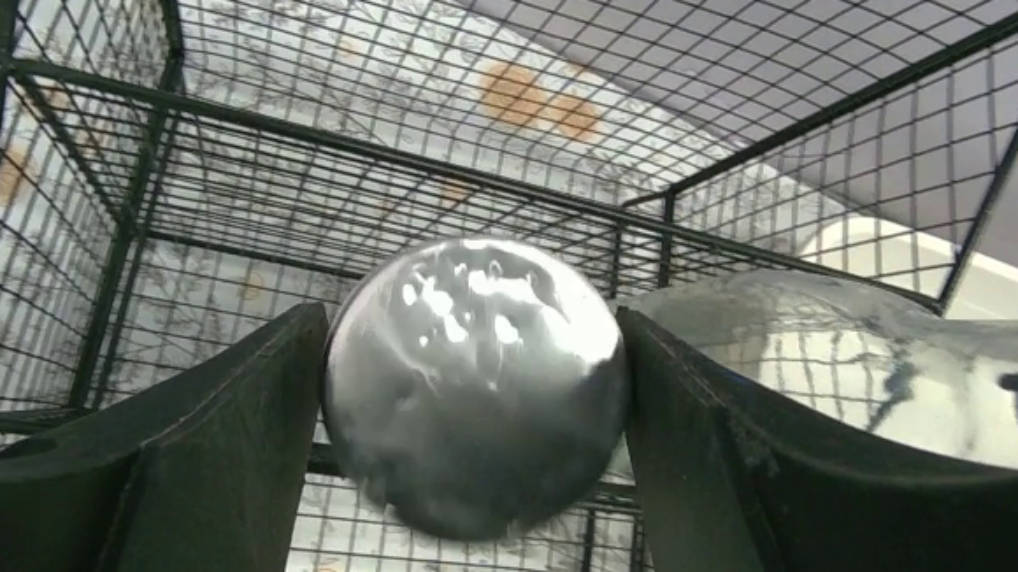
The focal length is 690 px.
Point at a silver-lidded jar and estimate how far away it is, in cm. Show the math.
Pixel: (476, 388)
Edges: (323, 390), (629, 390)
Size in the image = 629 - 323 = 306 px
True size ≈ 5.6 cm
Distance from the camera = focal length × true size / size in the image = 690 × 5.6 / 306 = 12.6 cm
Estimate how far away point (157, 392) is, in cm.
9.6
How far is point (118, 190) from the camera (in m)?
0.27
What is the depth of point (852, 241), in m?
0.35
